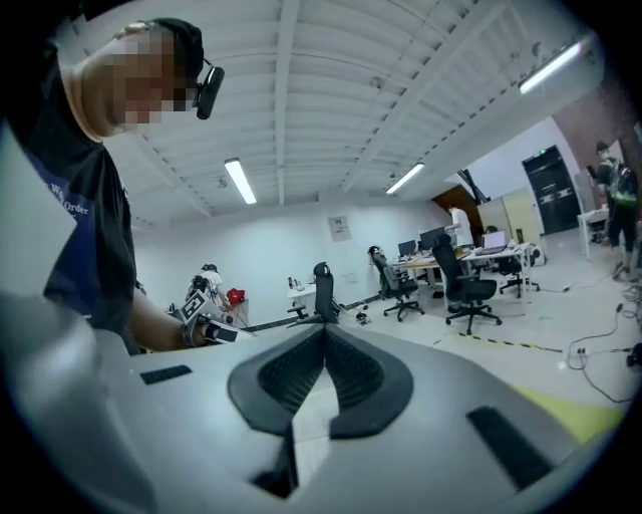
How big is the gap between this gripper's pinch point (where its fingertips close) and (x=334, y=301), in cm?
327.5

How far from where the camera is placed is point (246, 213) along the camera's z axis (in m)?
3.189

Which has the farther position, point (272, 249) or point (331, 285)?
point (272, 249)

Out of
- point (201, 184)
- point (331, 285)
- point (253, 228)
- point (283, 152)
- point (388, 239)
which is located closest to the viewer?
point (331, 285)

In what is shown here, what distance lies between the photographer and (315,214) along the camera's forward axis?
138.71 inches

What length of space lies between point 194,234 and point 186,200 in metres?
0.866

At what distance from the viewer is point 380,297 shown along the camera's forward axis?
11.279ft

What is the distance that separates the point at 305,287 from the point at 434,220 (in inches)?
184.64

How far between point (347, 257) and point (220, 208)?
319.0cm

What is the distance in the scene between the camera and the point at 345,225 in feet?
11.648

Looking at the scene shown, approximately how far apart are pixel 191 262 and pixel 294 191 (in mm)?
2860

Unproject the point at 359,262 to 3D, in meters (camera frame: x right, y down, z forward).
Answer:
(0.842, 0.279, 3.481)

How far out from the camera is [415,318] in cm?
191.4

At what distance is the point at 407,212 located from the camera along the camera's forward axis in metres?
4.104

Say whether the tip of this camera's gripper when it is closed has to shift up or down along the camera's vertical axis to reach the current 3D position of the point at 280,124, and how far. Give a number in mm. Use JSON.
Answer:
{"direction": "up", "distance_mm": 1446}

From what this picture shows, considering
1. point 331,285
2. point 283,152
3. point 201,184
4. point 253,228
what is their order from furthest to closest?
point 253,228 > point 201,184 > point 283,152 > point 331,285

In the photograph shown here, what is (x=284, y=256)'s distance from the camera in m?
3.208

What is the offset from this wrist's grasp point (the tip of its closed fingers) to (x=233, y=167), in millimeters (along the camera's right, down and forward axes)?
(-1093, -1068, 1436)

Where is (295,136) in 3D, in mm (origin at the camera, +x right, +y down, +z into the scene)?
(-395, -1601, 1801)

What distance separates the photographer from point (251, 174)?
234.4 centimetres

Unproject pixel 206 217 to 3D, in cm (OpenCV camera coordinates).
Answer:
(-272.5, -77.1, 295.1)

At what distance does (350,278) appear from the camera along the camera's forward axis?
3.366 m

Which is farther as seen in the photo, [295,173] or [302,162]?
[295,173]

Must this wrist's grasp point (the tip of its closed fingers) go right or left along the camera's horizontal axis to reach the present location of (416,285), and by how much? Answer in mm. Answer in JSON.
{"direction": "right", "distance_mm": 1398}

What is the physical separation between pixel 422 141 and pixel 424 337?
321.7 cm

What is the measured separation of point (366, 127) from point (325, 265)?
2081 mm

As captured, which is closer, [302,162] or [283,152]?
[283,152]
